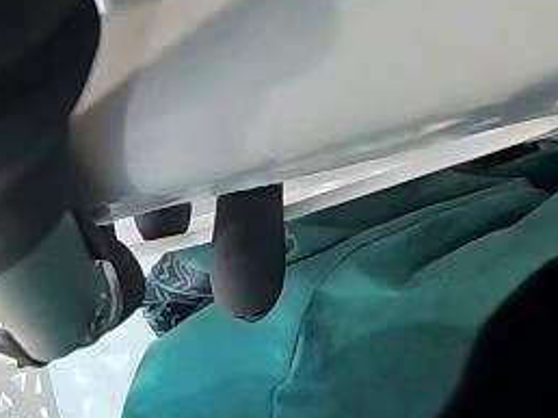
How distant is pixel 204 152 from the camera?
0.292 ft

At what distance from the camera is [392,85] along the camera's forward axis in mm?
84

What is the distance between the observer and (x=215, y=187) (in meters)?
0.098

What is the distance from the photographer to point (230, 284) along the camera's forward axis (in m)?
0.145

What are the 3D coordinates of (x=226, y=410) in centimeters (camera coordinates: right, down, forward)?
(-1.6, 6.1, 20.2)

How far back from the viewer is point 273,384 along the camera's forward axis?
20.2cm

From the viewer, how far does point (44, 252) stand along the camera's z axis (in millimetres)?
80

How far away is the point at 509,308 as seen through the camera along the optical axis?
0.416 feet

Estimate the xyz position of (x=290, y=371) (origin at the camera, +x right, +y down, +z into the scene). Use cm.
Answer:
(0.3, 4.8, 20.1)

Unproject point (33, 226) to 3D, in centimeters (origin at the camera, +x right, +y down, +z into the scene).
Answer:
(-2.8, 0.2, 7.5)

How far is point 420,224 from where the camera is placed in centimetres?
21.4

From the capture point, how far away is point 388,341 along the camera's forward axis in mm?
195

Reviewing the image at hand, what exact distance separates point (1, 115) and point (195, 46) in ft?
0.101

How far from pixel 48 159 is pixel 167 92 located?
0.83 inches
